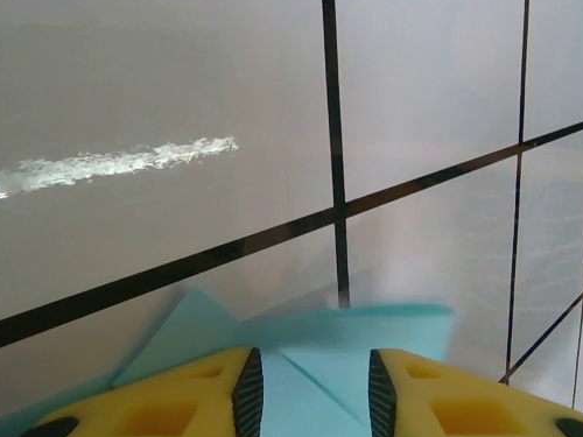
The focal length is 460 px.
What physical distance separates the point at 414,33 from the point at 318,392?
9.4 cm

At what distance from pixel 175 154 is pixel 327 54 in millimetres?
41

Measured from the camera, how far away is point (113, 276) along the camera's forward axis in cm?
7.5

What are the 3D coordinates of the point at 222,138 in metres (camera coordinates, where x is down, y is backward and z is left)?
(-0.015, -0.084, 0.013)

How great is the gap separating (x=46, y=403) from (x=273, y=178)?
0.054 m

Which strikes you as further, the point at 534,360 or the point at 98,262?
the point at 534,360

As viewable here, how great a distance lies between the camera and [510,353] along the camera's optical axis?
19.7cm

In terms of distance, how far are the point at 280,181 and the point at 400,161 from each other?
0.041m

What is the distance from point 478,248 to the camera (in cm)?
16.0

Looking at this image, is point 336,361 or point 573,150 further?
point 573,150

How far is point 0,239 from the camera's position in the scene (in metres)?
0.064

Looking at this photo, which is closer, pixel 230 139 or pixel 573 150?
pixel 230 139

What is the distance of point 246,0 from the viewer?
0.269ft

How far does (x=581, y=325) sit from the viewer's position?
0.872 feet

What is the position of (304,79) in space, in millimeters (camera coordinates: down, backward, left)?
(-29, -94, -3)

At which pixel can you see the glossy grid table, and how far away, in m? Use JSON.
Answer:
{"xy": [89, 166], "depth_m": 0.070}

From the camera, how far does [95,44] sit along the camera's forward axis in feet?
0.220

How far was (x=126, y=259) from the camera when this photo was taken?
0.076 metres
